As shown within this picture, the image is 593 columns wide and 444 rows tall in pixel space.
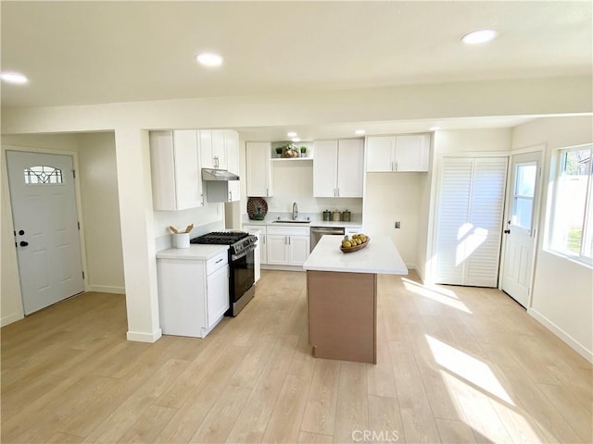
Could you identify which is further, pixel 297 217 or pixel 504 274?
pixel 297 217

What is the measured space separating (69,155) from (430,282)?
18.2 feet

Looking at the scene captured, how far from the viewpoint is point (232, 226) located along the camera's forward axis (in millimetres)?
5516

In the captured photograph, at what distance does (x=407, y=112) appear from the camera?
241cm

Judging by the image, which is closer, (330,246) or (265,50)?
(265,50)

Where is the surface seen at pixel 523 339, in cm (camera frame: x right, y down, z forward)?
(234, 121, 314)

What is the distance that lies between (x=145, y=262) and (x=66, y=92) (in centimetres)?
161

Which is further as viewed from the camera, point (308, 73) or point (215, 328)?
point (215, 328)

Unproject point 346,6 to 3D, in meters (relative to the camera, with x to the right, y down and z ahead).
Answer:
(0.22, -0.93, 1.32)

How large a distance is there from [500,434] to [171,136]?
3527 mm

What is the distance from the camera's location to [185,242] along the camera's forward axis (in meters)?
3.40

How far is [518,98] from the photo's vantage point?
7.41 ft

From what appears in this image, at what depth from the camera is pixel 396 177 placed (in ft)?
17.7

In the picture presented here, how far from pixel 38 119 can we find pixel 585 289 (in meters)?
5.51

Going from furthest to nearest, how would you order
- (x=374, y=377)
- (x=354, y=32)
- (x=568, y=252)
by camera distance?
(x=568, y=252), (x=374, y=377), (x=354, y=32)

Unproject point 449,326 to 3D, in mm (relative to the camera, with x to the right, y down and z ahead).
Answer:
(1723, 1171, 3426)

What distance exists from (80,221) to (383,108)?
433cm

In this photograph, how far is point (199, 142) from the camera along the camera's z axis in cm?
352

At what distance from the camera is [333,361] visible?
2775 mm

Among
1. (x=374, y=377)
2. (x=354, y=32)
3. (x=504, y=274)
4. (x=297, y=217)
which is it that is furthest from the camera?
(x=297, y=217)

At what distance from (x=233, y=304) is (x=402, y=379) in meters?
1.99

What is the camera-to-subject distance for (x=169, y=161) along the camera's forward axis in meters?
3.04

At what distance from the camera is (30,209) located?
3.72 m
